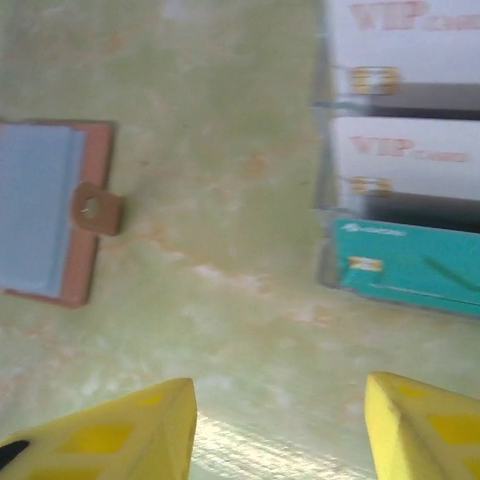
(1) how far forward along the gripper's pointing direction is the card holder at (25, 209) relative to the finger tips
Solution: 14 centimeters
(2) If the gripper were to line up with the card holder at (25, 209), would it shift left or right?
Solution: Left
